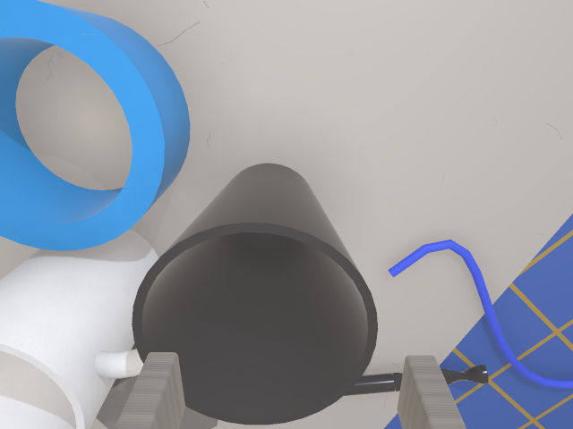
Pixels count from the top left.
Find the depth of the mug at 69,332.
Options: 93.9 centimetres | 28.2 centimetres | 51.4 centimetres | 15.4 centimetres
15.4 centimetres
the cup at 259,304 vs the surface at 154,345, which is further away
Options: the cup at 259,304 | the surface at 154,345
the cup at 259,304
i need the depth for the surface at 195,236
Options: 5.5 centimetres | 11.2 centimetres
11.2 centimetres
In terms of depth, which comes first from the camera: the surface at 417,250 or the surface at 122,65?
Options: the surface at 122,65 | the surface at 417,250
the surface at 122,65
Tell me the depth offset from the surface at 392,237 to the surface at 540,391.
Options: 2.2 centimetres | 4.4 centimetres | 3.1 centimetres | 1.6 centimetres
4.4 centimetres
